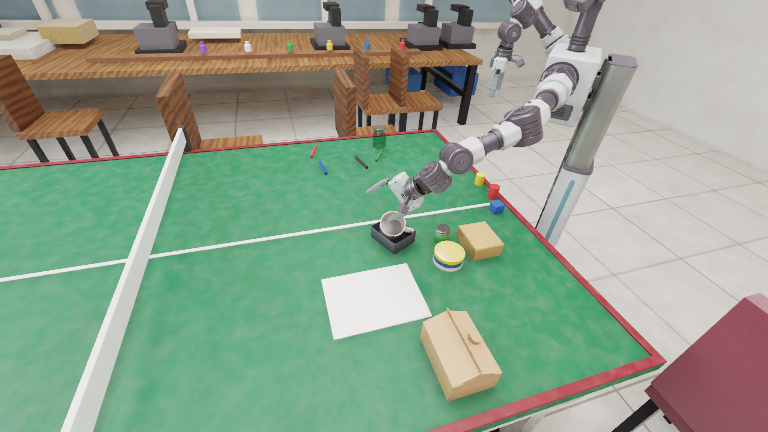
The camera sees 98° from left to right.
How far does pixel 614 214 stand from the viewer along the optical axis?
274.8 cm

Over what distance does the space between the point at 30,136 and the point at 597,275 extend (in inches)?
156.95

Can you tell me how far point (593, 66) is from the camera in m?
1.173

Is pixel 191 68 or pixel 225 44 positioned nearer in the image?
pixel 191 68

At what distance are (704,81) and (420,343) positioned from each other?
16.124ft

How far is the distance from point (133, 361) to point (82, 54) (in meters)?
3.493

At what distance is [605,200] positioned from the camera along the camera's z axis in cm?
290.4

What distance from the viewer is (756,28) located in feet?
10.987

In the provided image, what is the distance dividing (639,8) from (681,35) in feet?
2.334

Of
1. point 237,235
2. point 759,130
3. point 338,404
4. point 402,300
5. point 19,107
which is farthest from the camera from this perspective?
point 759,130

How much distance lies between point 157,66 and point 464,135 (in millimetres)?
2992

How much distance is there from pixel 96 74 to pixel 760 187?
5.923m

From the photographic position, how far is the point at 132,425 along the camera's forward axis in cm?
73.5

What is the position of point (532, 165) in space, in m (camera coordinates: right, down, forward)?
(1.463, -0.497, 3.335)

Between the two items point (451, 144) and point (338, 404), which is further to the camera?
point (451, 144)

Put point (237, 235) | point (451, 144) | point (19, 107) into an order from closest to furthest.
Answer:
point (451, 144)
point (237, 235)
point (19, 107)

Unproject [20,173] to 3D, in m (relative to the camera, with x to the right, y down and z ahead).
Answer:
(-1.579, -0.185, 1.471)

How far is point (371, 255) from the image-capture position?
1178 millimetres

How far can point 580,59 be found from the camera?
118.1 cm

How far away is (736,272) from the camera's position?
2.286m

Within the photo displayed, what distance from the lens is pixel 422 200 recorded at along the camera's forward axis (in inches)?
40.34

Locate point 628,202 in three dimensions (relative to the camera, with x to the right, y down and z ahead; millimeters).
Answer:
(2092, -115, 2897)

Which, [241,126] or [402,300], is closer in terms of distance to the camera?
[402,300]
